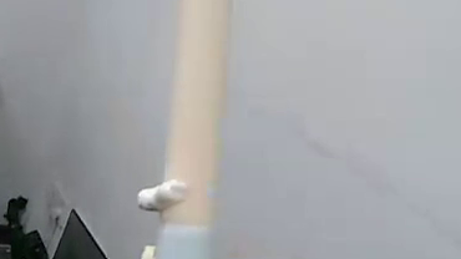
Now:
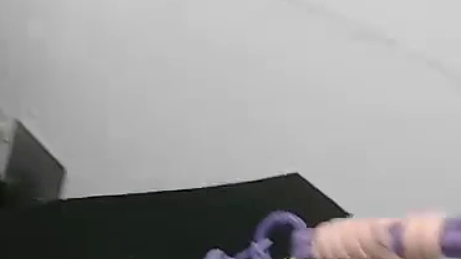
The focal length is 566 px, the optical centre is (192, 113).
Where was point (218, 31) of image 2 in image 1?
[257, 164]
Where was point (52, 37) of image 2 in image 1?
[115, 142]
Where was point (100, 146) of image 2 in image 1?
[142, 248]
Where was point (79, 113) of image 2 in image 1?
[128, 214]
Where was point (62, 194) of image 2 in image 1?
out of view
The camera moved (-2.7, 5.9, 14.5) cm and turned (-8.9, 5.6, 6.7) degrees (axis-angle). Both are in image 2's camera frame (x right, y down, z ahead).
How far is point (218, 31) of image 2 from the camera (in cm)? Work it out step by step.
Same point in image 1: (257, 164)
Lens distortion: small
Without the rotation = (257, 164) rotated by (8.9, -5.6, -6.7) degrees = (202, 71)
Shift in y = 71 - 31 = 40 px
Pixels from centre = 71 - 113 = -42 px
Depth = (focal length · move down - pixels from centre · move ahead) / shift = (566 · 5.9 - (-42) · 14.5) / 40 = (3339.4 - (-609)) / 40 = 3948.4 / 40 = 98.7 cm
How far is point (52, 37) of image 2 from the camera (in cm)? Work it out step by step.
Same point in image 1: (115, 142)
Lens distortion: small
Without the rotation = (115, 142) rotated by (8.9, -5.6, -6.7) degrees = (56, 66)
Shift in y = 66 - 37 = 29 px
Pixels from centre = 66 - 113 = -47 px
Depth = (focal length · move down - pixels from centre · move ahead) / shift = (566 · 5.9 - (-47) · 14.5) / 29 = (3339.4 - (-681.5)) / 29 = 4020.9 / 29 = 138.7 cm
